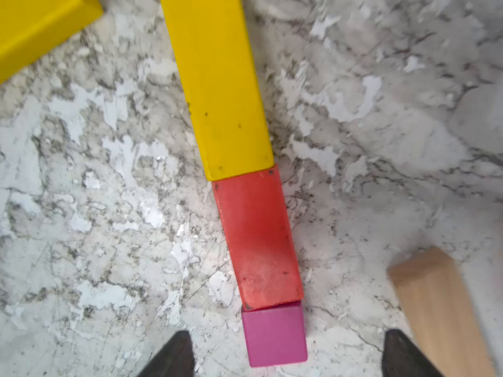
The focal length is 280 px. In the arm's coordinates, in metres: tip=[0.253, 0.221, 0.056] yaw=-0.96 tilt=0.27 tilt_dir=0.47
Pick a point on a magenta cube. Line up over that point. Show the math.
Magenta cube: at (274, 330)
Going straight down, the gripper lands at: (279, 289)
Gap right in the picture ≈ -0.002 m
Gap up in the picture ≈ -0.020 m
Picture right, in the arm's axes = (cos(yaw), sin(yaw)) = (cos(-0.96), sin(-0.96)) = (0.574, -0.819)
Picture up, in the arm's axes = (-sin(yaw), cos(yaw)) = (0.819, 0.574)
Move = gap right × picture right + gap up × picture up = -0.002 × (0.574, -0.819) + (-0.020) × (0.819, 0.574) = (-0.018, -0.010) m
New position = tip + move = (0.253, 0.221) + (-0.018, -0.010) = (0.235, 0.211) m
Length of the move = √((-0.018)² + (-0.010)²) = 0.021 m
Lined up before moving (within 0.02 m)? 0.021 ≥ 0.02, so no
